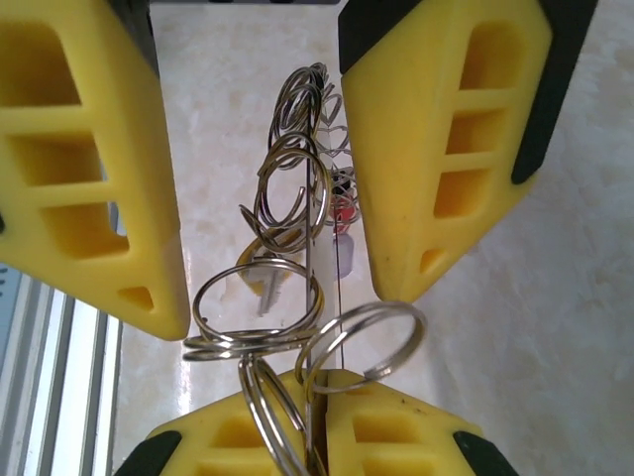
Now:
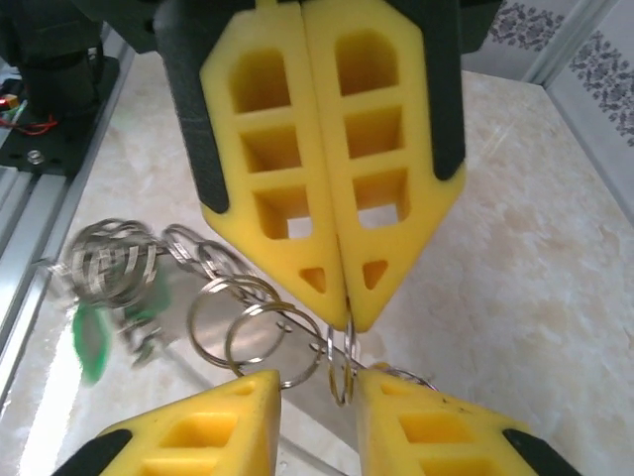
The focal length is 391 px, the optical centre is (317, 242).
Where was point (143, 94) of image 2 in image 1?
[169, 29]
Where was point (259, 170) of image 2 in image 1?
moved
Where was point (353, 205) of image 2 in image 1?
moved
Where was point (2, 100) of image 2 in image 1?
hidden
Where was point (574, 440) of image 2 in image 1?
out of view
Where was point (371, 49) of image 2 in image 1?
moved
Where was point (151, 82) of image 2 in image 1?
[174, 14]
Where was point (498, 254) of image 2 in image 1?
[612, 108]
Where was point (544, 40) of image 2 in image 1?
out of view
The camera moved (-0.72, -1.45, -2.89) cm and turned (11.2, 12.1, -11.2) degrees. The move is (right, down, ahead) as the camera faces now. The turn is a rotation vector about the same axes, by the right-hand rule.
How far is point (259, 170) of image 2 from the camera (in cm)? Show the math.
Match in image 1: it moved, so can't triangulate
Estimated depth ≈ 7.7 cm
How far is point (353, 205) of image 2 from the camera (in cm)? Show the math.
Match in image 1: it moved, so can't triangulate
Estimated depth ≈ 7.3 cm
